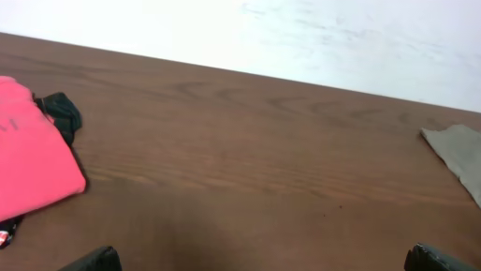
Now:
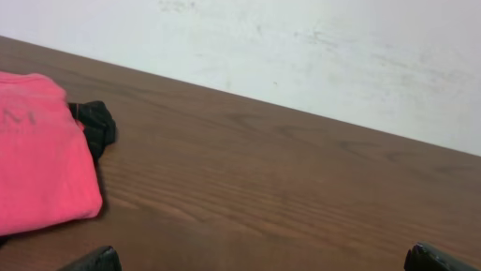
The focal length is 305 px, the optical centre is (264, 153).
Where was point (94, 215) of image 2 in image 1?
[82, 191]
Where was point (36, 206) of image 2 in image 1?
[39, 192]
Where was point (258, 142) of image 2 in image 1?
[202, 109]
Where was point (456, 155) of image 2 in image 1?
[370, 98]
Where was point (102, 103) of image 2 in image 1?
[63, 94]
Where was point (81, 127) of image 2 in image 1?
[51, 120]
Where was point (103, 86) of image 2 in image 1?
[56, 69]
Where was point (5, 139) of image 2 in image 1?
[0, 146]
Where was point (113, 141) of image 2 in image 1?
[80, 126]
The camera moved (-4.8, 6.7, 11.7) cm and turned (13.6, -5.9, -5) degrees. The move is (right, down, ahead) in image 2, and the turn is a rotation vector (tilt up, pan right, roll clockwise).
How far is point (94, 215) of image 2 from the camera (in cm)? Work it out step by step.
In image 1: (82, 191)
Lens distortion: small
Without the rotation = (82, 191) rotated by (-13.6, 5.9, 5) degrees = (109, 249)
Disparity in y = 249 - 215 = 34 px
Pixels from centre = 249 - 153 = 96 px
Depth = (focal length * move down - pixels from centre * move ahead) / disparity = (305 * 6.7 - 96 * 11.7) / 34 = (2043.5 - 1123.2) / 34 = 920.3 / 34 = 27.1 cm
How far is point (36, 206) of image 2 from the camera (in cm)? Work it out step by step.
In image 1: (39, 192)
Lens distortion: small
Without the rotation = (39, 192) rotated by (-13.6, 5.9, 5) degrees = (69, 245)
Disparity in y = 245 - 206 = 39 px
Pixels from centre = 245 - 153 = 92 px
Depth = (focal length * move down - pixels from centre * move ahead) / disparity = (305 * 6.7 - 92 * 11.7) / 39 = (2043.5 - 1076.4) / 39 = 967.1 / 39 = 24.8 cm
